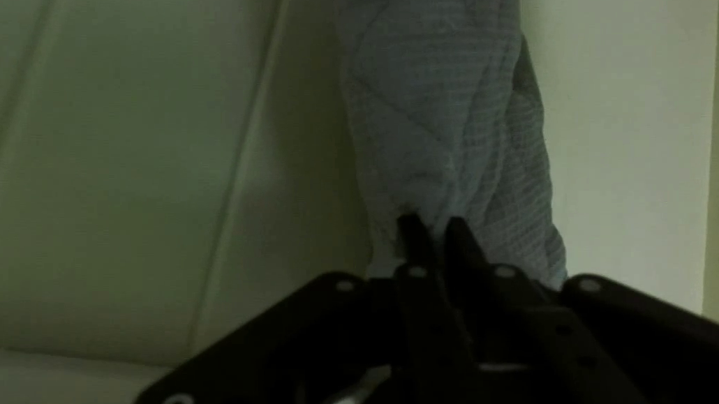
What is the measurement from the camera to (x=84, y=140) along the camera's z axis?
176 millimetres

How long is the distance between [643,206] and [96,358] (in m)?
0.442

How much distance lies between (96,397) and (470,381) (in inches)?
5.14

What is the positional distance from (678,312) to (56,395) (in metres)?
0.171

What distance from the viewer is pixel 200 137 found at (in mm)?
203

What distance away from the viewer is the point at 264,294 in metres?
0.218

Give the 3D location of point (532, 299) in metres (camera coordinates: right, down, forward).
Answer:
(0.039, 0.022, 0.118)

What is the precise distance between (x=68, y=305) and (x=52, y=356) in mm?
17

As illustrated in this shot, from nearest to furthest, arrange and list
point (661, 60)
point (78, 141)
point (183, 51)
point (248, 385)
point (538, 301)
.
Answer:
1. point (248, 385)
2. point (538, 301)
3. point (78, 141)
4. point (183, 51)
5. point (661, 60)

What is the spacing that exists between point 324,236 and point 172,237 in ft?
0.235

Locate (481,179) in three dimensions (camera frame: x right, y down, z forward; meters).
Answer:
(0.040, -0.007, 0.172)

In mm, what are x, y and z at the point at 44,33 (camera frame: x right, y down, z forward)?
(-107, -57, 169)

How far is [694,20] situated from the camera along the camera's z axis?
54.2cm

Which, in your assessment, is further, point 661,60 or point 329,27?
point 661,60

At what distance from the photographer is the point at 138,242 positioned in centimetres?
18.6

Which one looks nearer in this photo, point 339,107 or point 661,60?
point 339,107

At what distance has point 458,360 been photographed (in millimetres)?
91

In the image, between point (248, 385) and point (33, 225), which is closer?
point (248, 385)

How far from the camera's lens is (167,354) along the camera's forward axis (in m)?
0.191

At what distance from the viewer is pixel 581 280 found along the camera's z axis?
12.6 centimetres

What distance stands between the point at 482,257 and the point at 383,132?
0.048m

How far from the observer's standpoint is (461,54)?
0.548 ft

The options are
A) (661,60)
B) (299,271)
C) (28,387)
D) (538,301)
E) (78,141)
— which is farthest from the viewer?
(661,60)
